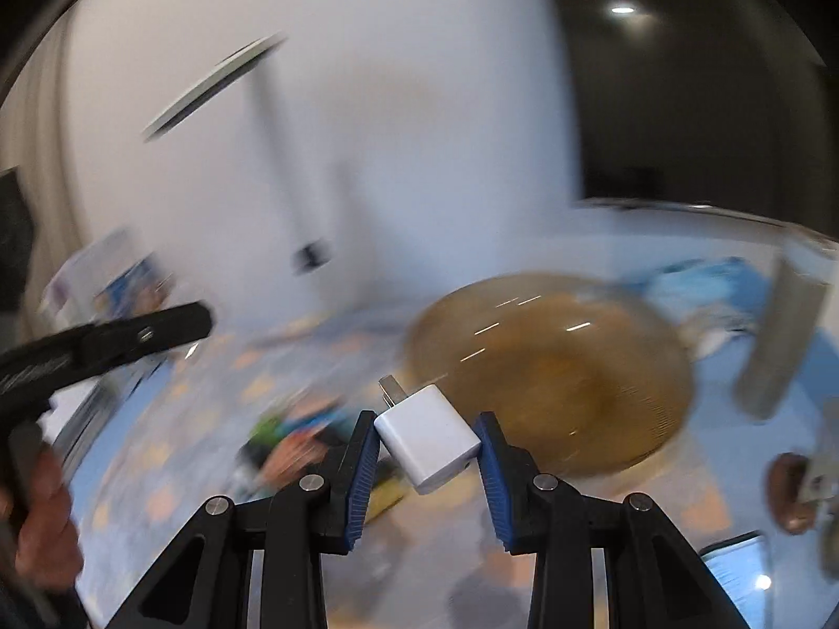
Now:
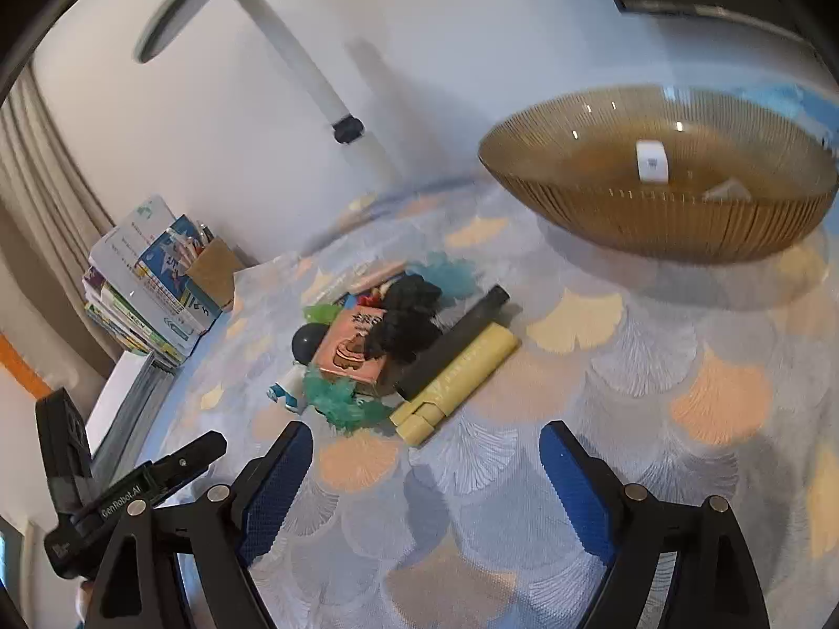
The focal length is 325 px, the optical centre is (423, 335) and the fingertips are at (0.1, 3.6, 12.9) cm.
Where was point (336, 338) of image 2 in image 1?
[281, 459]
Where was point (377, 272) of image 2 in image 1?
[312, 405]
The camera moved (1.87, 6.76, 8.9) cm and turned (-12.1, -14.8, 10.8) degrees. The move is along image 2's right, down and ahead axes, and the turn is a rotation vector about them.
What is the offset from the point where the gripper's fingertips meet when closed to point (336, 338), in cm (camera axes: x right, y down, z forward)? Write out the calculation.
Match in image 1: (281, 459)
Lens distortion: too large to triangulate
Estimated depth ≈ 20.7 cm
Right of the camera ≈ -5.7 cm
Down from the camera ≈ 0.3 cm
From the fingertips = (right, down, depth) - fingertips = (-5.7, 0.3, 20.7) - (0.1, 3.6, 12.9) = (-5.8, -3.3, 7.8) cm
Would closing now pinch that exact spot? no
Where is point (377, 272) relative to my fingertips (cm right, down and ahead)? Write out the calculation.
Match in image 1: (312, 405)
Lens distortion: too large to triangulate
Estimated depth ≈ 26.4 cm
Right of the camera = (x - centre x) · depth / focal length = (377 - 423) · 26.4 / 325 = -3.7 cm
Down from the camera = (y - centre y) · depth / focal length = (272 - 335) · 26.4 / 325 = -5.1 cm
From the fingertips = (right, down, depth) - fingertips = (-3.7, -5.1, 26.4) - (0.1, 3.6, 12.9) = (-3.8, -8.7, 13.5) cm
Would closing now pinch that exact spot? no
